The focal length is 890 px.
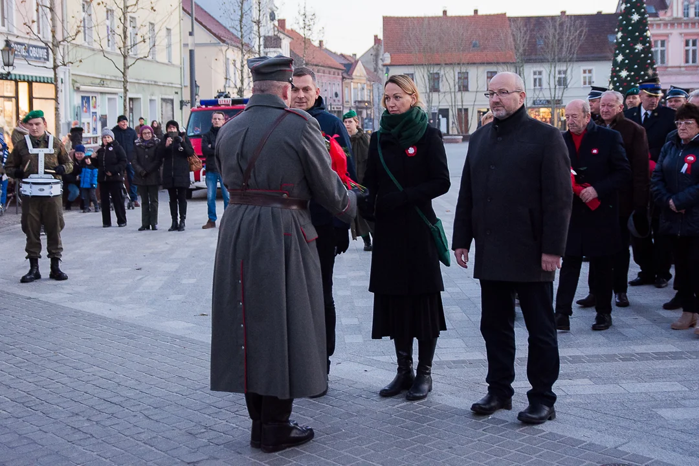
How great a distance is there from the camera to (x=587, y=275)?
1091 cm

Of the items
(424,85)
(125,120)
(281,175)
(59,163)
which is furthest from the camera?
(424,85)

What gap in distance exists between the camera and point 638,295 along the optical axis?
956cm

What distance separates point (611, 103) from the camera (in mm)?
8727

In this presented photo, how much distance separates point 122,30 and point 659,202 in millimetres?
26873

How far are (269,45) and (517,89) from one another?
53907mm

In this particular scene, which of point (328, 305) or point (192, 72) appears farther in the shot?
point (192, 72)

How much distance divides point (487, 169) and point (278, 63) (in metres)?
1.47

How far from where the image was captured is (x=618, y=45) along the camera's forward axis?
118 feet

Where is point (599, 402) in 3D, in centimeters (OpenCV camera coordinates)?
(162, 109, 573)

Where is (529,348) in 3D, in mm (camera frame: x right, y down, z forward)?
(1106, 709, 5438)

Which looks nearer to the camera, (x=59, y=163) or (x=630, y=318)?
(x=630, y=318)

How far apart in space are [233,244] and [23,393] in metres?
2.33

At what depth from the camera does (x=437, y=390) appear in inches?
238

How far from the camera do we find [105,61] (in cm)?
3403

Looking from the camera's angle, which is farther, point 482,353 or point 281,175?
point 482,353

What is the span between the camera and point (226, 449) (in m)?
4.91

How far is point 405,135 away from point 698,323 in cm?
394

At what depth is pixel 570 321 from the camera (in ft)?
27.3

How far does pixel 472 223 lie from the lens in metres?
5.67

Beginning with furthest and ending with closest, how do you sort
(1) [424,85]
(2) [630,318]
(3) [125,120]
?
(1) [424,85] > (3) [125,120] > (2) [630,318]

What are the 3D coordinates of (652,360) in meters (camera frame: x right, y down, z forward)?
(2.34, 0.99, 6.83)

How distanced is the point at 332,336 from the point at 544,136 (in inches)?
78.5
